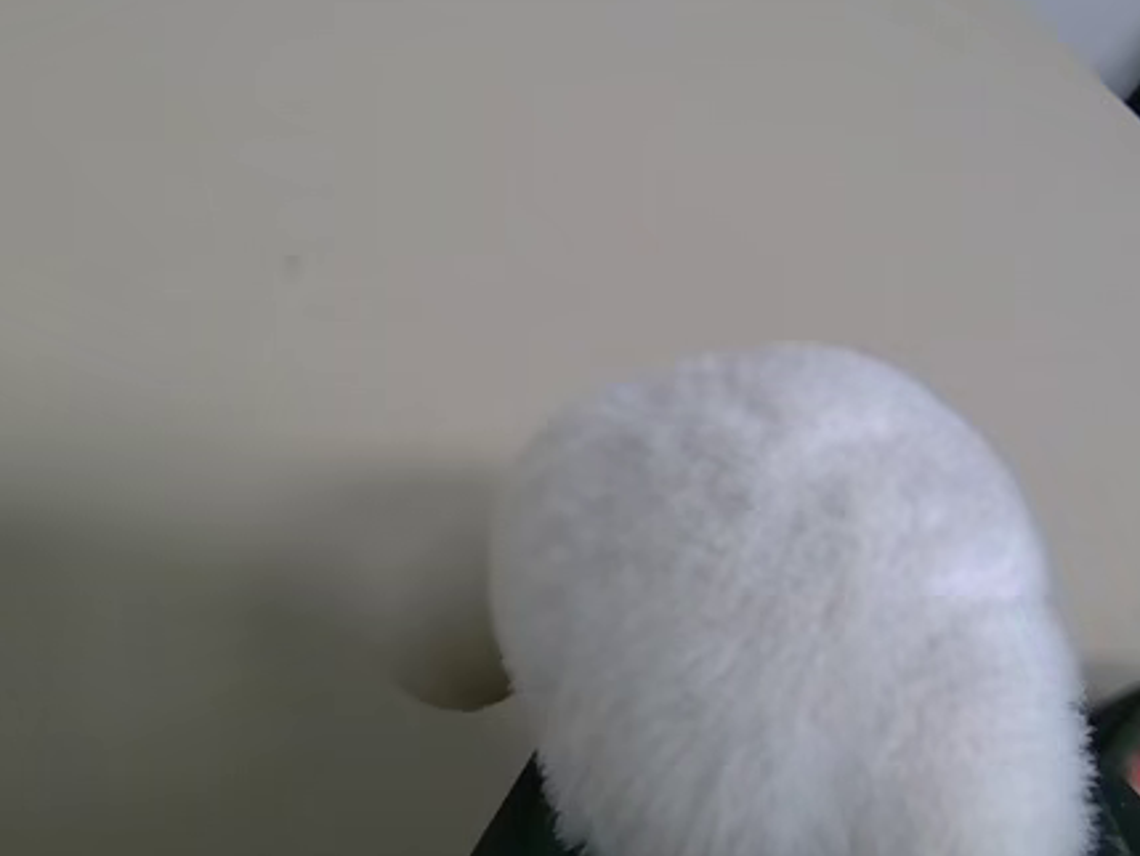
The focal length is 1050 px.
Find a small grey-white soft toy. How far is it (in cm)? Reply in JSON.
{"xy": [785, 644], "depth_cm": 6.3}
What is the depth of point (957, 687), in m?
0.063
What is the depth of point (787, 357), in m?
0.079
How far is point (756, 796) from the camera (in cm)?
6.0
